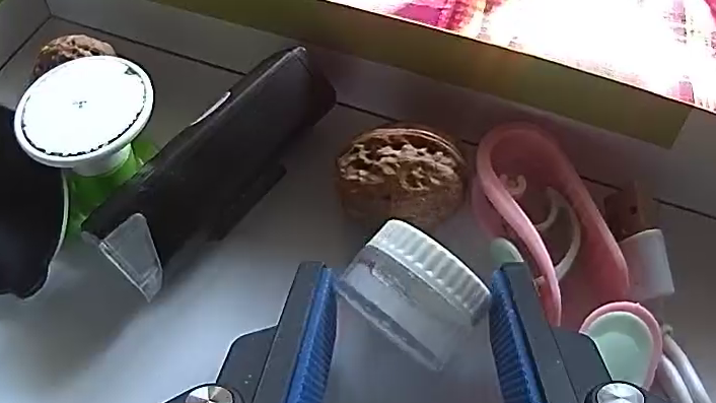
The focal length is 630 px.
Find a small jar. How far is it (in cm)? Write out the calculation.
Pixel: (417, 291)
Edges: (363, 246), (470, 339)
Apparent size = √((470 - 363)² + (339 - 246)²) = 142 px
Real size ≈ 2.7 cm
Depth = focal length × real size / apparent size = 630 × 2.7 / 142 = 12.0 cm
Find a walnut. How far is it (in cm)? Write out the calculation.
Pixel: (402, 173)
Edges: (335, 178), (466, 180)
Apparent size = √((466 - 335)² + (180 - 178)²) = 131 px
Real size ≈ 2.8 cm
Depth = focal length × real size / apparent size = 630 × 2.8 / 131 = 13.5 cm
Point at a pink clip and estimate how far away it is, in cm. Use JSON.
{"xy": [539, 215], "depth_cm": 13.5}
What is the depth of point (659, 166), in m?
0.144
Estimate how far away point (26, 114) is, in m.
0.126
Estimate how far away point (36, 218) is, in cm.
12.4
